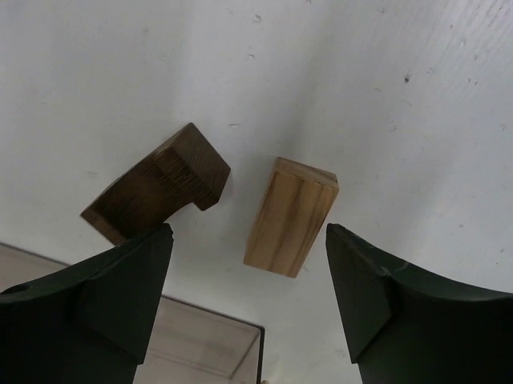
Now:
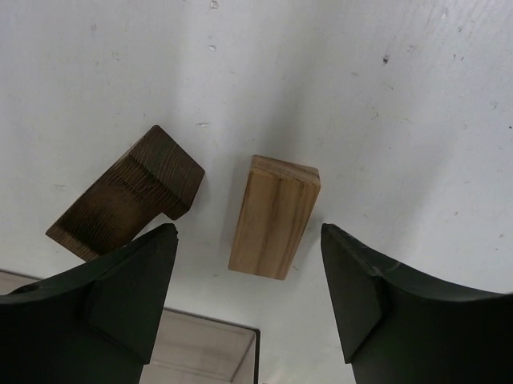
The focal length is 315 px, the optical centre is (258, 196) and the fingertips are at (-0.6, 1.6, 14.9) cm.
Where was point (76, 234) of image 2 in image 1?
[108, 218]
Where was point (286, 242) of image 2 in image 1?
[301, 240]
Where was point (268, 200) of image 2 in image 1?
[288, 199]
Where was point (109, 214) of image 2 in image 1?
[139, 201]
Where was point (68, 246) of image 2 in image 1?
[100, 229]
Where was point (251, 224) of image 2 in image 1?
[270, 222]
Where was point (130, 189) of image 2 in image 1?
[161, 179]
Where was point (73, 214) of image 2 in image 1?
[106, 199]
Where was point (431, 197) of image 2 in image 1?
[439, 208]
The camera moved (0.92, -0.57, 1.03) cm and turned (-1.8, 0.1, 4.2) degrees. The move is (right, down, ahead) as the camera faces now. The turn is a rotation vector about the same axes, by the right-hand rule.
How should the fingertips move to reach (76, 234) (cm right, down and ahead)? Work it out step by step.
Same point in image 1: (108, 218)
Lens distortion: small
Corrected for the turn = (108, 218) rotated by (1.8, -0.1, -4.2) degrees = (109, 219)
Parallax in x = 109 - 76 = 33 px
Pixels from centre = 109 - 258 = -149 px
Depth = (focal length * move right - pixels from centre * move ahead) / parallax = (315 * 0.92 - (-149) * 1.03) / 33 = (289.8 - (-153.47)) / 33 = 443.27 / 33 = 13.4 cm
Right of the camera ~ -7.9 cm
Down from the camera ~ 1.7 cm
From the fingertips = (right, down, depth) - fingertips = (-7.9, 1.7, 13.4) - (-0.6, 1.6, 14.9) = (-7.3, 0.1, -1.5) cm
Between the fingers? no
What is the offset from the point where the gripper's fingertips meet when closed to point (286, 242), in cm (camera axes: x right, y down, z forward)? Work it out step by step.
Same point in image 1: (301, 240)
Lens distortion: small
Corrected for the turn = (301, 240) rotated by (1.8, -0.1, -4.2) degrees = (303, 227)
Parallax in x = 303 - 286 = 17 px
Pixels from centre = 303 - 258 = 45 px
Depth = (focal length * move right - pixels from centre * move ahead) / parallax = (315 * 0.92 - 45 * 1.03) / 17 = (289.8 - 46.35) / 17 = 243.45 / 17 = 14.3 cm
Right of the camera = (x - centre x) * depth / focal length = (286 - 258) * 14.3 / 315 = 1.3 cm
Down from the camera = (y - centre y) * depth / focal length = (242 - 196) * 14.3 / 315 = 2.1 cm
From the fingertips = (right, down, depth) - fingertips = (1.3, 2.1, 14.3) - (-0.6, 1.6, 14.9) = (1.9, 0.5, -0.6) cm
Between the fingers? yes
